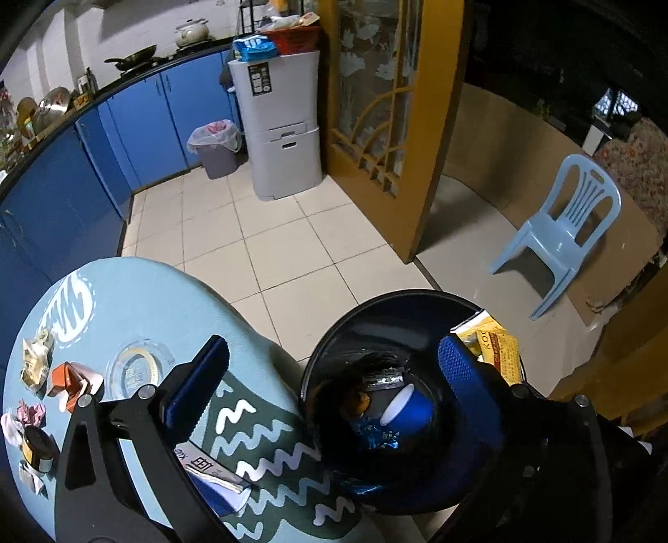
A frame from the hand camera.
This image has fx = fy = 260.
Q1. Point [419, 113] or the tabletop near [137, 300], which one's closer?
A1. The tabletop near [137, 300].

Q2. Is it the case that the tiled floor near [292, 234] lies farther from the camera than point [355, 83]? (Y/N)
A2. Y.

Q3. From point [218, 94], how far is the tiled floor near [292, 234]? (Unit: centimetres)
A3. Roughly 101.0 centimetres.

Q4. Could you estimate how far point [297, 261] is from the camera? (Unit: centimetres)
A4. Roughly 98.7 centimetres.

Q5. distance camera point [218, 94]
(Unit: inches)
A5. Roughly 45.0 inches.

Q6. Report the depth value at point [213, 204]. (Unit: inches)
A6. Roughly 47.9 inches.

